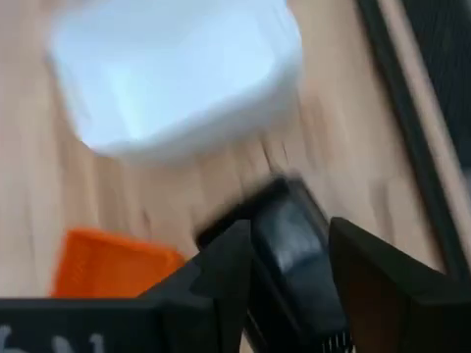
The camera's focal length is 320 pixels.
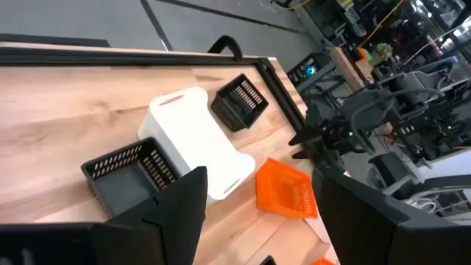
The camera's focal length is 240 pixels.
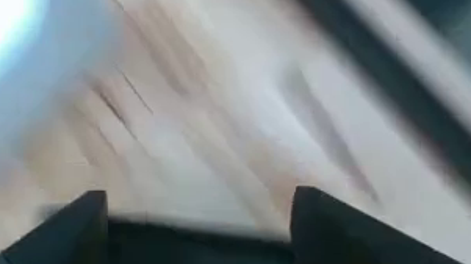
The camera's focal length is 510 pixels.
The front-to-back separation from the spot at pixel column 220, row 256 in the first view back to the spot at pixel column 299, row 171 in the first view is 11.5 in.
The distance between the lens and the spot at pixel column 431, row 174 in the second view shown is 103.2 in.
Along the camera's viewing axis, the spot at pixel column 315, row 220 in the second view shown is 25.4 in out.
